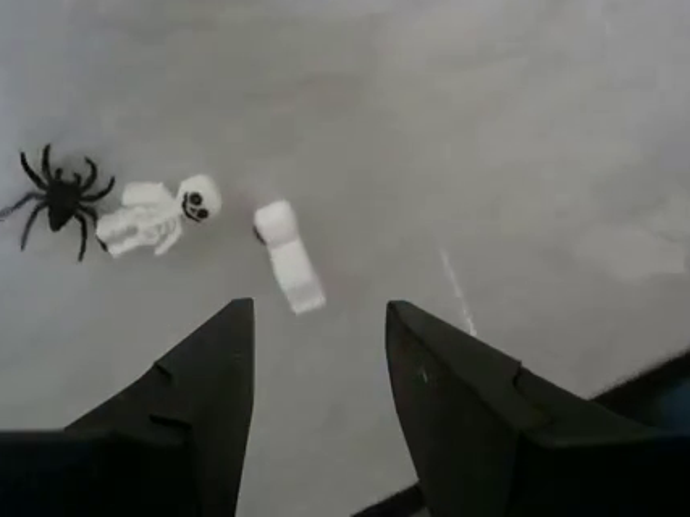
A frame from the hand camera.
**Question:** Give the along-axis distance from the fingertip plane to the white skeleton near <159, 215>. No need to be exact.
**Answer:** About 4 centimetres

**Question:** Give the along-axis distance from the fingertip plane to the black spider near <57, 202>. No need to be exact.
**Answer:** About 4 centimetres

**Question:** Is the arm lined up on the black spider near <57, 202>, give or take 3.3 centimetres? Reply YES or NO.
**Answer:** NO

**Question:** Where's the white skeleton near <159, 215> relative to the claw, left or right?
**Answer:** Left

